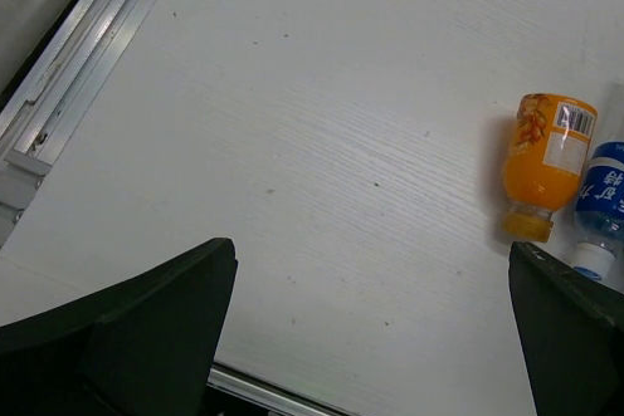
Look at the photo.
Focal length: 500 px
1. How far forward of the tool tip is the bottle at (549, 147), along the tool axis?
around 19 cm
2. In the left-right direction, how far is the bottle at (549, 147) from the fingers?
13 cm to the right
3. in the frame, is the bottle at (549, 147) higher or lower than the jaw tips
higher
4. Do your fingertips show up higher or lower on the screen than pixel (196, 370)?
higher
